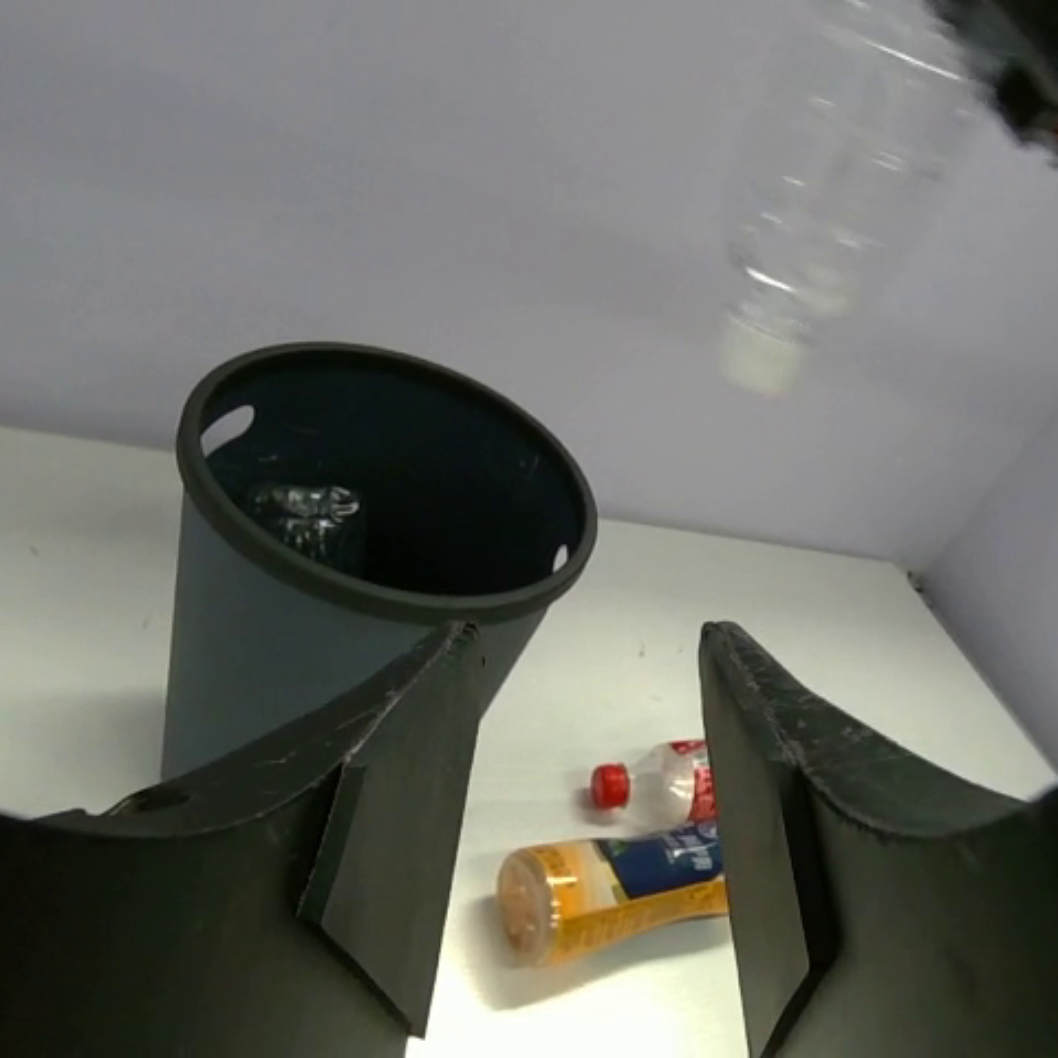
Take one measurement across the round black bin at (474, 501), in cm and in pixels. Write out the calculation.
Real size ≈ 16.8 cm
Edges: (178, 557), (579, 574)
Size in pixels = √((579 − 178)² + (574 − 557)²) = 401 px
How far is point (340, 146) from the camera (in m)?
0.616
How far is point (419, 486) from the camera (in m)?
0.490
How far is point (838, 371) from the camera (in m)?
0.886
